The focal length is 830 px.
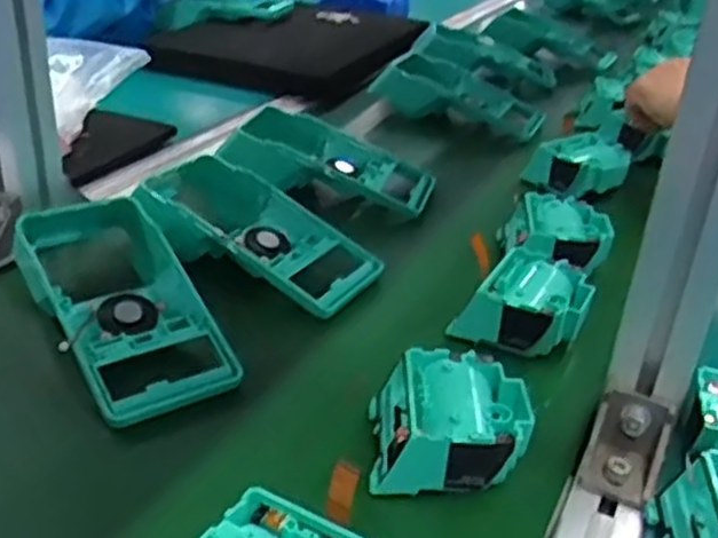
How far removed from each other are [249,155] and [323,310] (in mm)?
215

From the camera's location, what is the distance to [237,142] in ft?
2.298

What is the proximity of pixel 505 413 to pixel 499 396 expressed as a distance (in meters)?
0.033

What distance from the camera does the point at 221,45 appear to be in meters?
1.175

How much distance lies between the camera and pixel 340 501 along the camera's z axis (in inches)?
14.01

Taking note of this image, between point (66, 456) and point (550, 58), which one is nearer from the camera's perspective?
point (66, 456)

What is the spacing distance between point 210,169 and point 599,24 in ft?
3.328

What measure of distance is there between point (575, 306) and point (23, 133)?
1.291ft

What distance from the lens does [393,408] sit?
445 millimetres

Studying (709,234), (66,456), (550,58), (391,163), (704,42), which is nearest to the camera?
(704,42)

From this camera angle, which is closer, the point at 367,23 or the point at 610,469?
the point at 610,469

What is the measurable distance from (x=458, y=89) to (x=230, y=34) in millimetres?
397

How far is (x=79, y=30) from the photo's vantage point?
3.506 ft

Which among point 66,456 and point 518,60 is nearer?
point 66,456

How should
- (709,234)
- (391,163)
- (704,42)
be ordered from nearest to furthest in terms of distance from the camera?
(704,42) → (709,234) → (391,163)

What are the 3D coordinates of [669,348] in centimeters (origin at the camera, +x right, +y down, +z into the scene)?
(16.3, 4.2, 43.2)

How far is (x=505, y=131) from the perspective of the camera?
0.894 metres

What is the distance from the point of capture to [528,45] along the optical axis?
1206mm

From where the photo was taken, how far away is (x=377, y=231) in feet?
2.355

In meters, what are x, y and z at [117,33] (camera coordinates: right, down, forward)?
(-0.348, -0.339, 1.209)

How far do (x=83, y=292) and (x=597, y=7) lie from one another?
114.1cm

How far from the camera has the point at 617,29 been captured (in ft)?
4.606

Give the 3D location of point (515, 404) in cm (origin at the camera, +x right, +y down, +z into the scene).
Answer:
(8.5, 7.3, 44.5)
